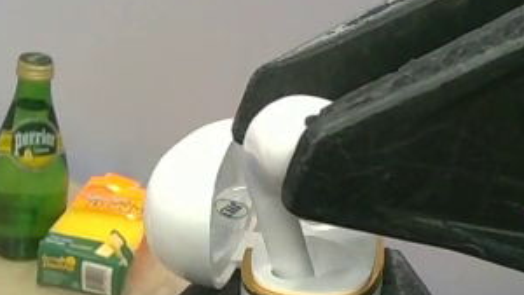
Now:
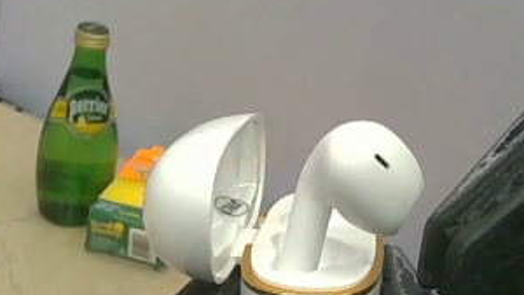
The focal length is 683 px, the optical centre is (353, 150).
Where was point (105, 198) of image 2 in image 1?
[56, 231]
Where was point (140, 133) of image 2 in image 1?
[93, 160]
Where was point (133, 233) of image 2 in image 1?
[86, 266]
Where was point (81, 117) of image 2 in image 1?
[27, 150]
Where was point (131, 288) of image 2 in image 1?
out of view
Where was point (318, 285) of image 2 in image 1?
moved
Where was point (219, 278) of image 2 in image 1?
on the gripper
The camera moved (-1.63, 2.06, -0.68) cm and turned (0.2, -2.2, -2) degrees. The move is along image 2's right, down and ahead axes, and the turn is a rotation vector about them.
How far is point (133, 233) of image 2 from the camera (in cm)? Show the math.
In image 1: (86, 266)
Lens distortion: small
With the camera's turn undone = (86, 266) rotated by (-0.2, 2.2, 2) degrees = (112, 258)
Parallax in y = 258 - 233 = 25 px
Pixels from centre = 258 - 150 = 108 px
Depth = (focal length * move down - pixels from centre * move ahead) / parallax = (683 * 2.06 - 108 * (-0.68)) / 25 = (1406.98 - (-73.44)) / 25 = 1480.42 / 25 = 59.2 cm
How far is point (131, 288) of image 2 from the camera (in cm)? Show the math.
In image 1: out of view, so can't triangulate
Estimated depth ≈ 57.4 cm
